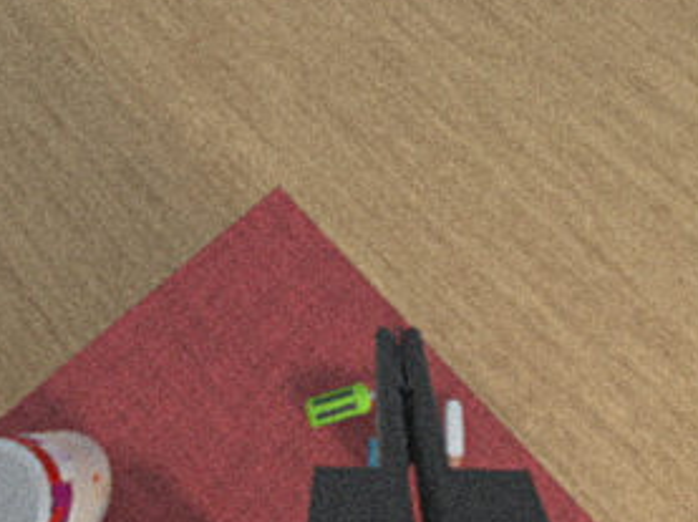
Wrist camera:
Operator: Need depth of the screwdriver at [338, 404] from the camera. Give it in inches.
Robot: 17 inches
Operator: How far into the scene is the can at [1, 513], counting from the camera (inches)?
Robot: 13 inches
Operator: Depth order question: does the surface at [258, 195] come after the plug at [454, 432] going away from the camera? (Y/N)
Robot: Y
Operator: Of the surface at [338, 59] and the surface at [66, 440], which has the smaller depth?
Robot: The surface at [66, 440]
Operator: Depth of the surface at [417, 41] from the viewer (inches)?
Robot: 51 inches
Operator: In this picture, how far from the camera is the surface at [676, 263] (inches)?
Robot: 48 inches
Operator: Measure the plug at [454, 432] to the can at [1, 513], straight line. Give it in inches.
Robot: 11 inches
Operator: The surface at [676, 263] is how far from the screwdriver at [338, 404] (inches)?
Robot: 40 inches
